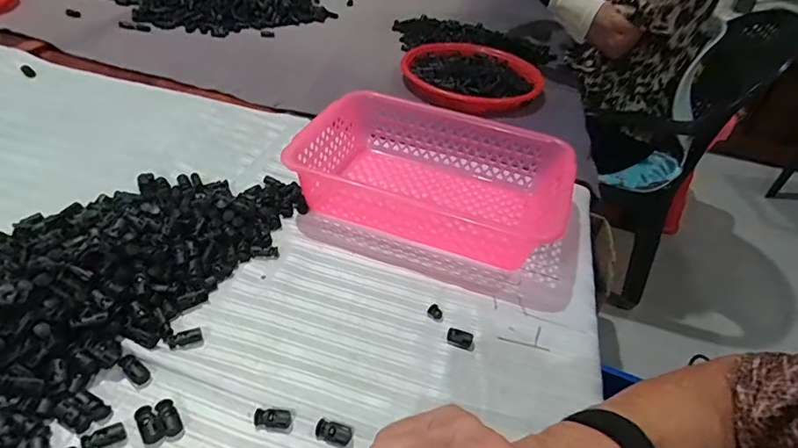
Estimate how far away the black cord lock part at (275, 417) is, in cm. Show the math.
Edges: (253, 416), (292, 420)
Actual size ≈ 2.9 cm
Size in the image = √((292 - 253)² + (420 - 416)²) = 39 px
Focal length ≈ 500 px
Depth = focal length × actual size / size in the image = 500 × 2.9 / 39 = 37.2 cm
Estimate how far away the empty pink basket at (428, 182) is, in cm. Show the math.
Edges: (282, 150), (568, 223)
Actual size ≈ 32.9 cm
Size in the image = √((568 - 282)² + (223 - 150)²) = 295 px
Depth = focal length × actual size / size in the image = 500 × 32.9 / 295 = 55.8 cm
